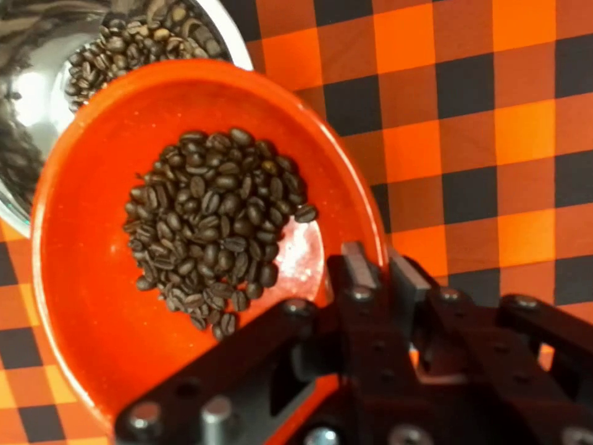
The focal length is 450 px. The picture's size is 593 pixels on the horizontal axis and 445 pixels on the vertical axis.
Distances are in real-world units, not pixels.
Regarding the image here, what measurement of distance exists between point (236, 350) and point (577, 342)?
0.262ft

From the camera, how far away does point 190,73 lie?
166 mm

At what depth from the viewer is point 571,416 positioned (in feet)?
0.25

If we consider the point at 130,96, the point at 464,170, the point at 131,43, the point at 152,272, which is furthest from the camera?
the point at 464,170

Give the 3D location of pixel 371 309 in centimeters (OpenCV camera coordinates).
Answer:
(2.0, 2.3, 12.1)

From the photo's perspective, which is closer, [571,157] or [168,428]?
[168,428]

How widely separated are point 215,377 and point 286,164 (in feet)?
0.42

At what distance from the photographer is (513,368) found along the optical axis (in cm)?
9.3

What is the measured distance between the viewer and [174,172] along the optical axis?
21.4cm

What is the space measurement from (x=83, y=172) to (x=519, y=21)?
0.30 meters

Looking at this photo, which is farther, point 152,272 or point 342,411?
point 152,272

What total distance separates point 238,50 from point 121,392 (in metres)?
0.19

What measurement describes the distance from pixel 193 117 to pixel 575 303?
0.34 metres

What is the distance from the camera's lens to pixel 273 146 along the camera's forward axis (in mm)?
207

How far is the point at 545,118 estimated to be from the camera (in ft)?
1.09

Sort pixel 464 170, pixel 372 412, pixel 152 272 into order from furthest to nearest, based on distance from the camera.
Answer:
pixel 464 170 → pixel 152 272 → pixel 372 412

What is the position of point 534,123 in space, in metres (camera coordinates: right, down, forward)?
(0.172, -0.072, 0.333)

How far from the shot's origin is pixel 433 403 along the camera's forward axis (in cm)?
8.2

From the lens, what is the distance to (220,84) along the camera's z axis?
16.7cm

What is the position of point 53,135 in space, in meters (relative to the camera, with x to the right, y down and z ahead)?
(-0.183, -0.065, 0.337)

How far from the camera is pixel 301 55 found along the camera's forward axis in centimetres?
33.0

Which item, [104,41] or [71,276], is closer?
[71,276]

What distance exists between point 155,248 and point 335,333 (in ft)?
0.41
